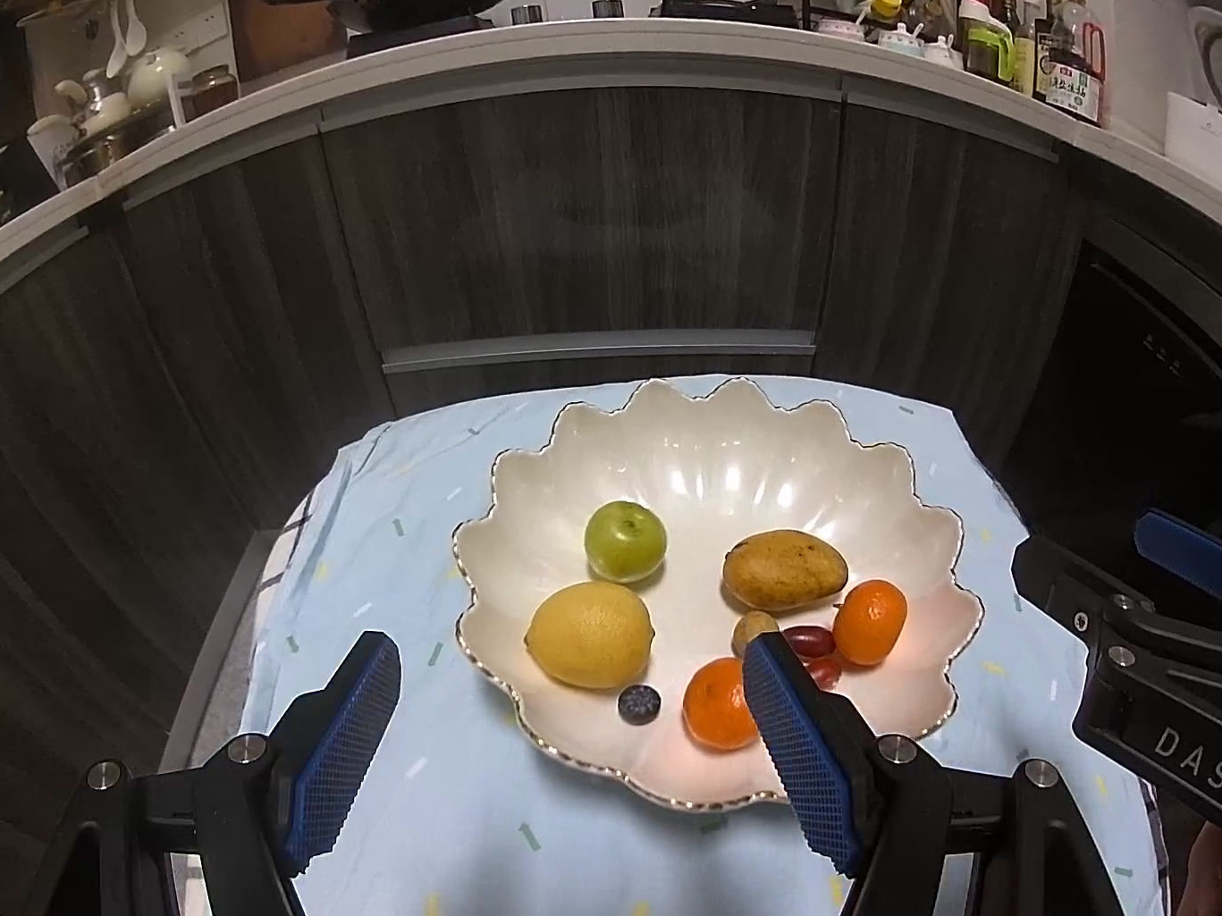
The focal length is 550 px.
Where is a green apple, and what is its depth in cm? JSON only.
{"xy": [625, 541], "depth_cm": 30.5}
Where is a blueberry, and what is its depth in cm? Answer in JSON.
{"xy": [638, 703], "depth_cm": 26.3}
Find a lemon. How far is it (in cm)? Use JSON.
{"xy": [589, 634], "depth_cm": 25.9}
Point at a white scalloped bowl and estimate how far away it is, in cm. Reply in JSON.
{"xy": [757, 460], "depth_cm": 36.2}
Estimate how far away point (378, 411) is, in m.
0.756
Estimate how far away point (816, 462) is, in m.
0.345
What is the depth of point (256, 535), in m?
0.944
